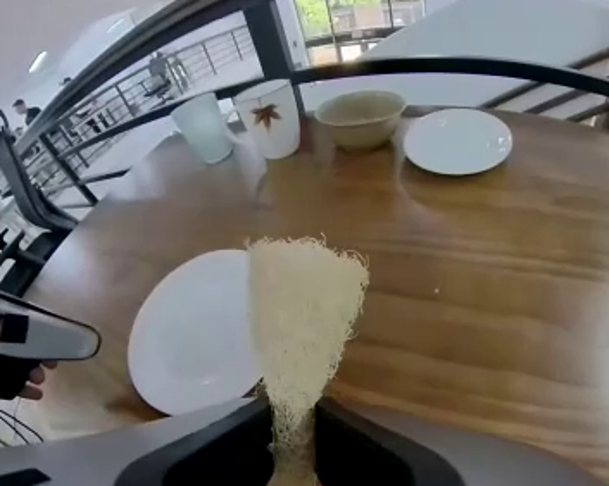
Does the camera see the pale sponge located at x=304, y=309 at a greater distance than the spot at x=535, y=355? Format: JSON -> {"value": false}
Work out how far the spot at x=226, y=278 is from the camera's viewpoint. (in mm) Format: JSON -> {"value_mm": 229}
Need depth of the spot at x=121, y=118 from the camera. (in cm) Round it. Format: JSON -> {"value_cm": 340}
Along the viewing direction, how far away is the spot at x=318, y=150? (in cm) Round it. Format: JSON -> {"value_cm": 36}
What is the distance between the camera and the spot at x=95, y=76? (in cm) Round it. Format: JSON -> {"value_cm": 59}
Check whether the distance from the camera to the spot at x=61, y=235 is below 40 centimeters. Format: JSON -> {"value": false}
